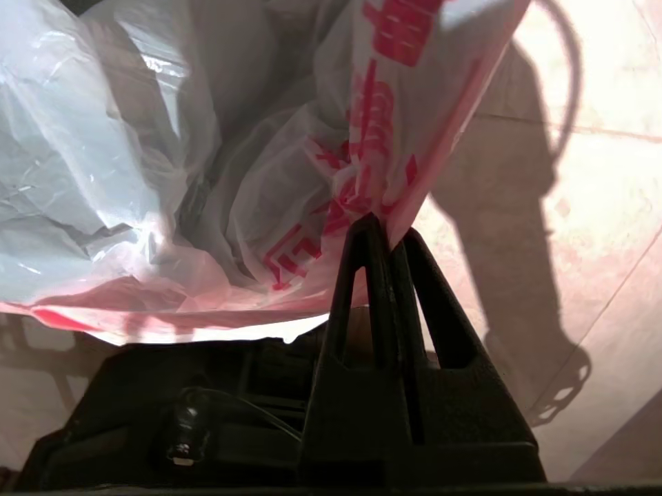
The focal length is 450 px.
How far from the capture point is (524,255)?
0.450 meters

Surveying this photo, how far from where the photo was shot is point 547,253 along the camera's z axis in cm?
44.6

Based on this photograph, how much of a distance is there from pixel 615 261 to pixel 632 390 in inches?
10.30

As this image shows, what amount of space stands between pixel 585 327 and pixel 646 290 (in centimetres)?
7.9

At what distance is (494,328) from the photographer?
0.529 meters

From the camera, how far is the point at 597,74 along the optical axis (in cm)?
33.0

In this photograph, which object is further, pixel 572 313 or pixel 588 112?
pixel 572 313

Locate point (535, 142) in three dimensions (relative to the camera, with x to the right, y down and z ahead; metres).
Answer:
(0.174, -0.090, 0.370)

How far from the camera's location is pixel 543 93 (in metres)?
0.344

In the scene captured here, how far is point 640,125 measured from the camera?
0.348 metres

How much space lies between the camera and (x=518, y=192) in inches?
15.78

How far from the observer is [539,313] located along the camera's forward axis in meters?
0.505

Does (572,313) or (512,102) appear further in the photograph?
(572,313)

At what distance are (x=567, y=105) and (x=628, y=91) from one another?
4.5 cm

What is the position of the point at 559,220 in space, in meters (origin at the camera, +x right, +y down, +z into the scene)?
(0.220, -0.027, 0.416)

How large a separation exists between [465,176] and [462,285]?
144mm

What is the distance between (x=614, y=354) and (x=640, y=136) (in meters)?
0.312

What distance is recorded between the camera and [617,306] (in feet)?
1.598

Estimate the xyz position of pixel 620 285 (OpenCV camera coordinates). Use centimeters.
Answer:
(31.5, 4.1, 46.6)

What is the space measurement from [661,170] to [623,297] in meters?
0.166
